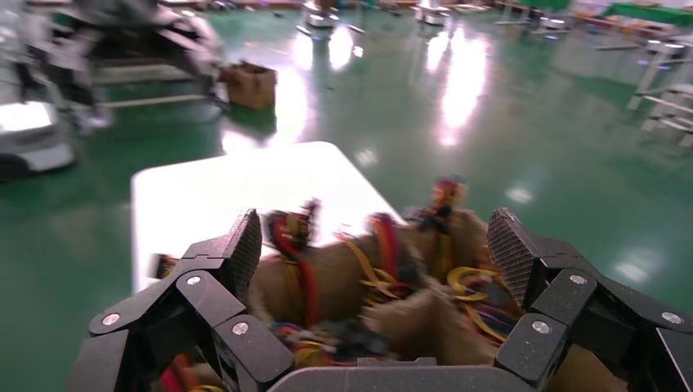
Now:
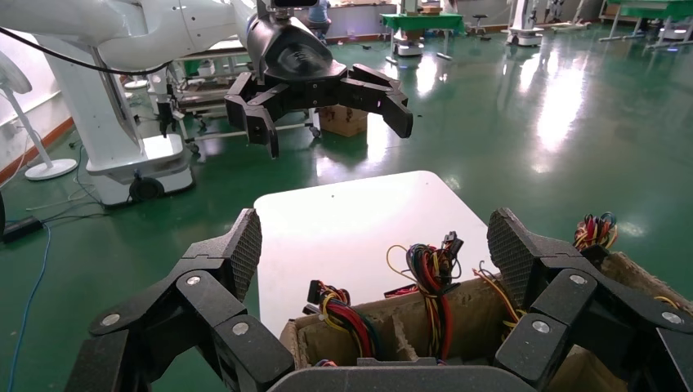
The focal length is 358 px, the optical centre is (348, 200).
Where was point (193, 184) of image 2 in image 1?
[75, 161]
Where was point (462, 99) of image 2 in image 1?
[374, 73]
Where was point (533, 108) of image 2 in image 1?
[438, 84]
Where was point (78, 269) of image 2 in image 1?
out of view
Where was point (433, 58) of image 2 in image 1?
[347, 31]
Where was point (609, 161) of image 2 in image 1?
[500, 134]
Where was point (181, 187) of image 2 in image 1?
[58, 164]
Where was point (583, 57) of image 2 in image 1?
[482, 39]
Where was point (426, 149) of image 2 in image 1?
[338, 123]
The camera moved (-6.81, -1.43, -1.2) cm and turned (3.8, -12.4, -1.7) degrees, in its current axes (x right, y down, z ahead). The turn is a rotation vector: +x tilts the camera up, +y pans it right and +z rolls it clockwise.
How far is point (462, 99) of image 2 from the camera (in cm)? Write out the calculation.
Match in image 1: (374, 73)
Lens distortion: small
With the camera's turn undone = (374, 73) rotated by (-3.8, 12.4, 1.7) degrees = (457, 97)
Disparity in x = 457 − 462 = -5 px, too small to triangulate
Estimated depth ≈ 335.2 cm
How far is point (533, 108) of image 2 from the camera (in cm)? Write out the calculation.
Match in image 1: (438, 84)
Lens distortion: small
With the camera's turn undone = (438, 84) rotated by (-3.8, 12.4, 1.7) degrees = (527, 105)
Disparity in x = 527 − 533 = -6 px, too small to triangulate
Estimated depth ≈ 312.0 cm
